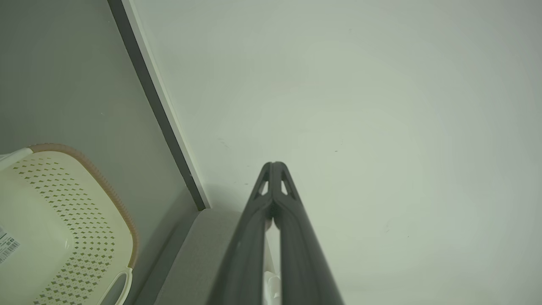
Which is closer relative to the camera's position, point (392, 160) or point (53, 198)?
point (53, 198)

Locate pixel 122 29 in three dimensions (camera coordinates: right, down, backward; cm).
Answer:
(-41.9, -37.2, -54.3)

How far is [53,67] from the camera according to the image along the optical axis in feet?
1.317

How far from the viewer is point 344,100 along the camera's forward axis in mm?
611

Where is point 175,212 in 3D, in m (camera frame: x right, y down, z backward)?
(-0.383, 0.193, -0.803)

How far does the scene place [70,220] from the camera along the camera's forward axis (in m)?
0.401

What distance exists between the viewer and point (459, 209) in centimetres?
75.9

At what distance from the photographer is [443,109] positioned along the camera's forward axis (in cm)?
59.9

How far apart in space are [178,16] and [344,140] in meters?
0.598

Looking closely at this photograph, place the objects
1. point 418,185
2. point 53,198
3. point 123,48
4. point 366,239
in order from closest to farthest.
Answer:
point 53,198, point 123,48, point 418,185, point 366,239

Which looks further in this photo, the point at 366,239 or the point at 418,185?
the point at 366,239

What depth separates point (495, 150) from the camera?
605 mm

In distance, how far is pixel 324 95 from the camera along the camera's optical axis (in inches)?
23.90

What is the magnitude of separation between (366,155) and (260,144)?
0.362 meters

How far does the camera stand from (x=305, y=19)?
0.508 meters

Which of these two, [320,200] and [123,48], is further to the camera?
[320,200]

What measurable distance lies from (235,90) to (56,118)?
1.389 ft

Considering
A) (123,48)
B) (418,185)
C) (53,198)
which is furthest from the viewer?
(418,185)

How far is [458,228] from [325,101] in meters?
0.760

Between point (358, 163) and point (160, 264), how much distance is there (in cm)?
75.1

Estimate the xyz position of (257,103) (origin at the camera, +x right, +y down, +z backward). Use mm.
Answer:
(-47, -184, -634)

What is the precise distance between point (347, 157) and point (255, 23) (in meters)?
0.498

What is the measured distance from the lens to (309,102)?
62.2cm
